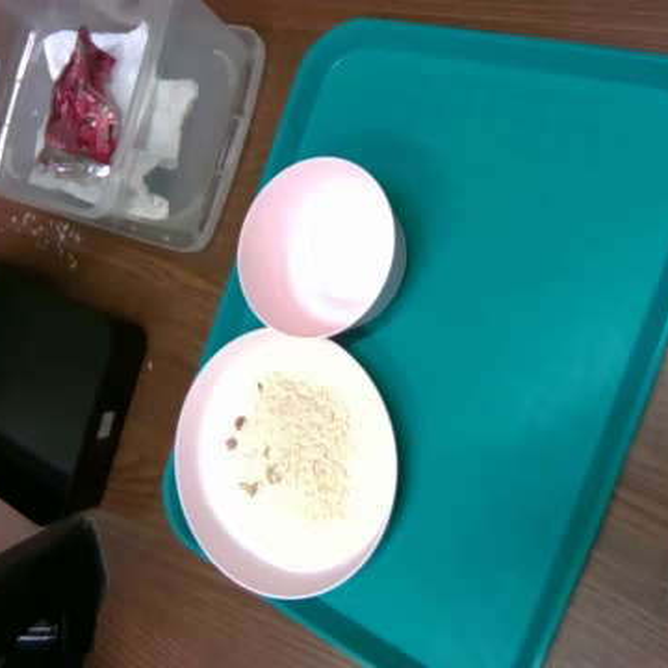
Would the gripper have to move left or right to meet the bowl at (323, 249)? Left.
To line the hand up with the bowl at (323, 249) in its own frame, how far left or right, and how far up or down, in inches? 1.8 inches to the left / 2.1 inches down.
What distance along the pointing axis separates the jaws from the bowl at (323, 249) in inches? About 13.3 inches.
